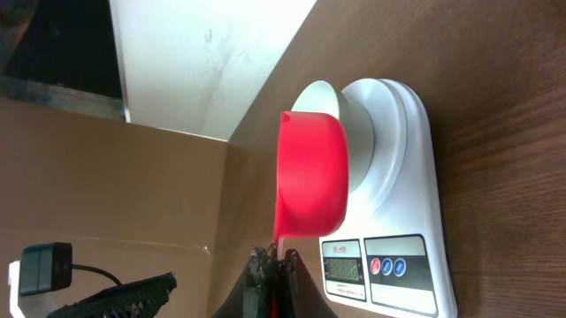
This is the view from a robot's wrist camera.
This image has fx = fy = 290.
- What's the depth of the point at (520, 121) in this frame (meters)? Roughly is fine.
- approximately 0.18 m
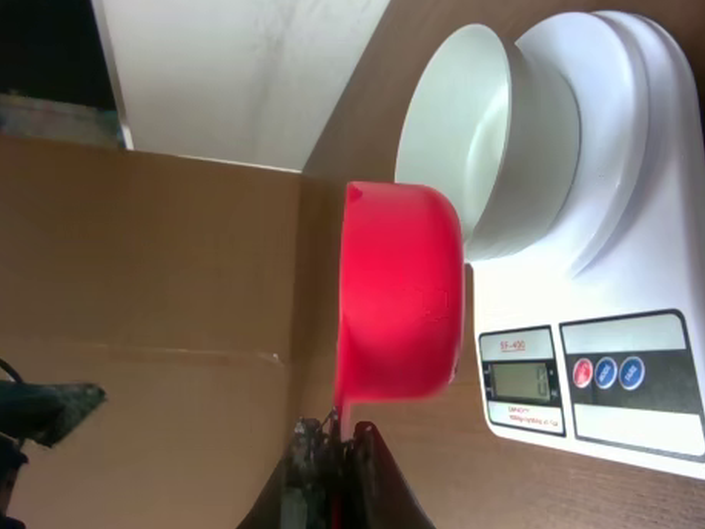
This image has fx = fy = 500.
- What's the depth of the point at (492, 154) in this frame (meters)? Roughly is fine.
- approximately 0.29 m
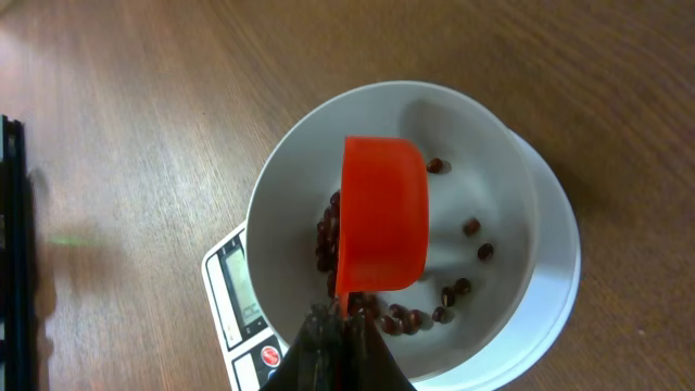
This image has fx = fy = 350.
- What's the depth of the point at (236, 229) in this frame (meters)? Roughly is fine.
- approximately 0.25 m
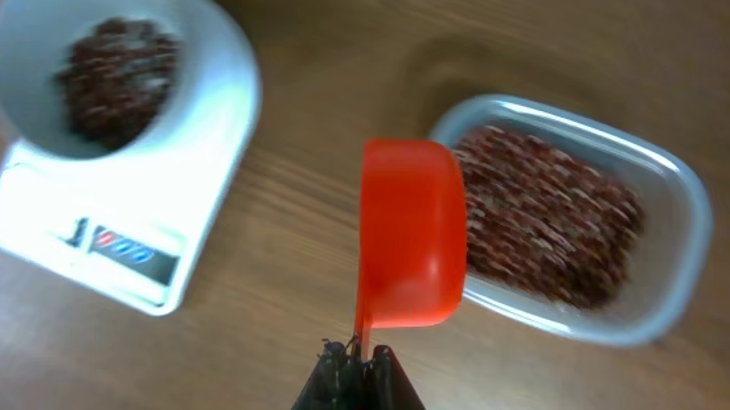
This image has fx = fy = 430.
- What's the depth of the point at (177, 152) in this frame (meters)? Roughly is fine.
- approximately 0.29 m
